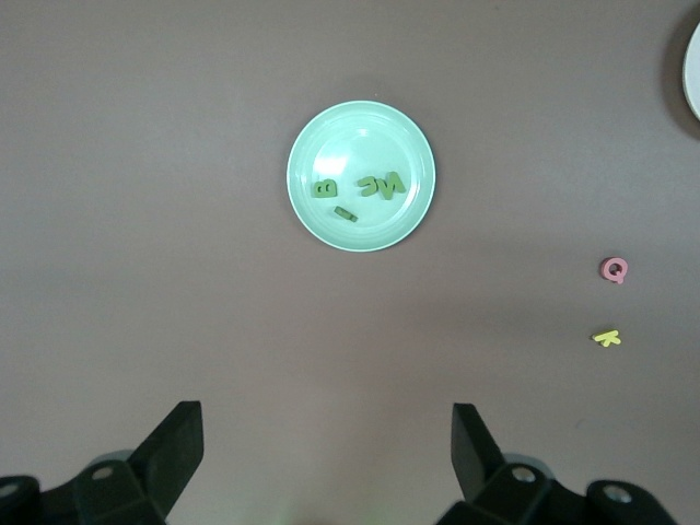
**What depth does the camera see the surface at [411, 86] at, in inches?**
22.3

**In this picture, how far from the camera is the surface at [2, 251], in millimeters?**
640

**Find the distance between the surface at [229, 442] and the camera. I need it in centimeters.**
67.8

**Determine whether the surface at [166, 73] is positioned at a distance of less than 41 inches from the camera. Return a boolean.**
true

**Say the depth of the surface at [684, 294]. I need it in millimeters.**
597

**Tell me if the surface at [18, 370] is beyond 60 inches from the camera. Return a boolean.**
false

